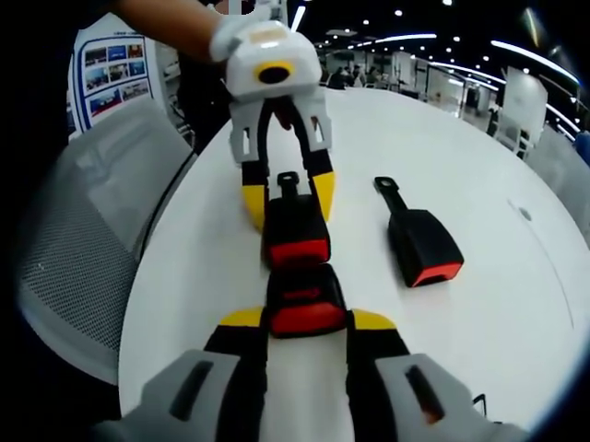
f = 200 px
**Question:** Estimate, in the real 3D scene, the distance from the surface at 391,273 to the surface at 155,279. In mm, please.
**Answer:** ~224 mm

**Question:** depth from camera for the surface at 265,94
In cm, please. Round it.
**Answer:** About 14 cm.

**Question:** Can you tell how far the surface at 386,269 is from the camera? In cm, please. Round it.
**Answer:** 15 cm or so.

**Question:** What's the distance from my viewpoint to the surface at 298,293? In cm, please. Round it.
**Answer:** Approximately 11 cm.

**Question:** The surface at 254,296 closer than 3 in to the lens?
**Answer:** no

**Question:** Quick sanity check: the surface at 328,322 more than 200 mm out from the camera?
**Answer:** no

